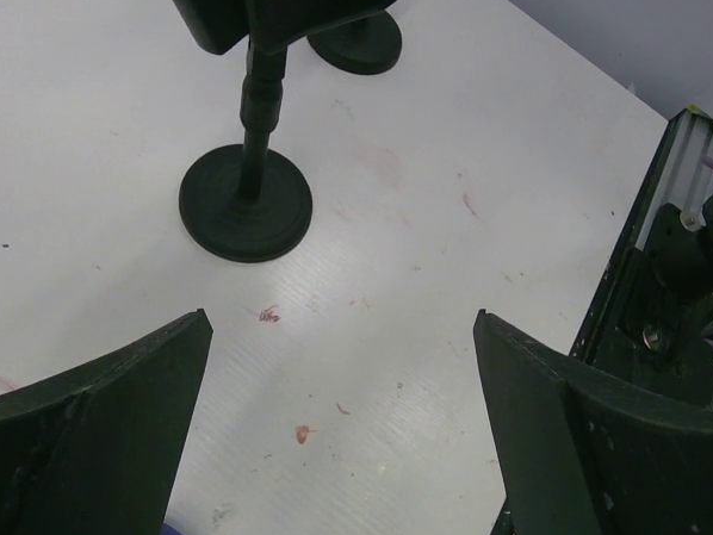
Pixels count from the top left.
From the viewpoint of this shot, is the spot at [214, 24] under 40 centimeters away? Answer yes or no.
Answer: Yes.
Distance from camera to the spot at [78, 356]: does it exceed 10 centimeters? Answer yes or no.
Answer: Yes.
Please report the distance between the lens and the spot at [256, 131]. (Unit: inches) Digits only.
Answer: 12.4
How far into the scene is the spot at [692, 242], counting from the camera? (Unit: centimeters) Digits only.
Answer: 45.8
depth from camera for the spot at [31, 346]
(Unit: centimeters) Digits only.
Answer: 31.4
